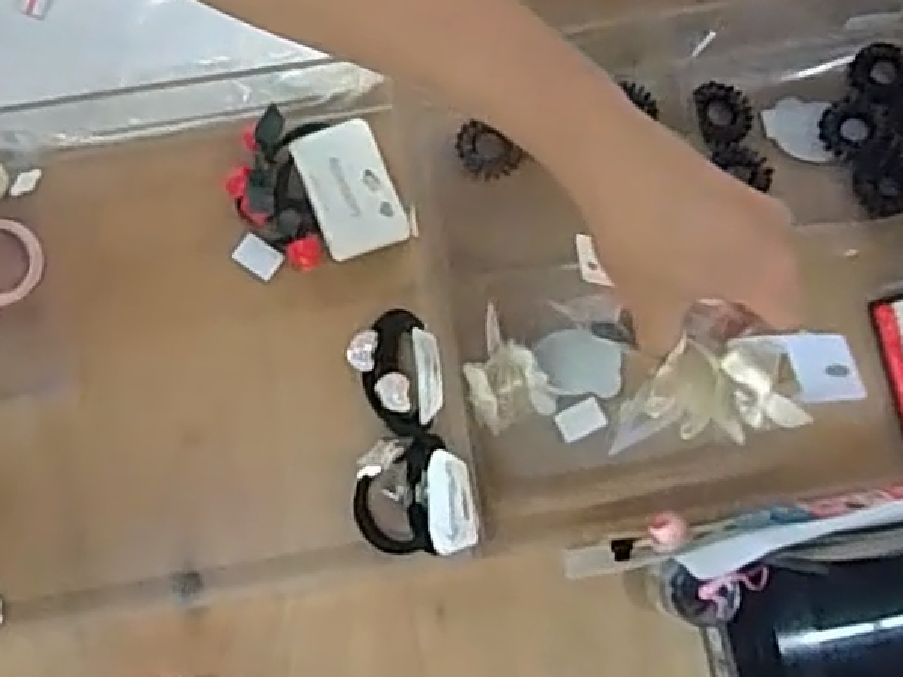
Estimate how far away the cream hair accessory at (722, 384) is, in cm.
42.6
